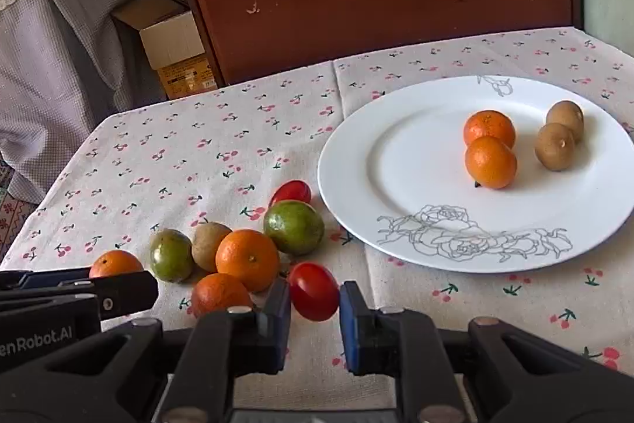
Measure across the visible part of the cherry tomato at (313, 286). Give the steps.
True size ~ 2.1 cm
Edges: (309, 261), (319, 322)
Size in pixels = sqrt((319 - 309)**2 + (322 - 261)**2) = 62 px
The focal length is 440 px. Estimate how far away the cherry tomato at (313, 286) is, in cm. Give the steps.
Distance = focal length * true size / size in pixels = 440 * 2.1 / 62 = 14.9 cm
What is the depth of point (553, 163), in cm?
22.5
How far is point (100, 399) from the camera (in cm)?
5.6
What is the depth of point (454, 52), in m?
0.404
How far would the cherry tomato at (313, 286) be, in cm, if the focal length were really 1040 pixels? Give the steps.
Distance = focal length * true size / size in pixels = 1040 * 2.1 / 62 = 35.2 cm
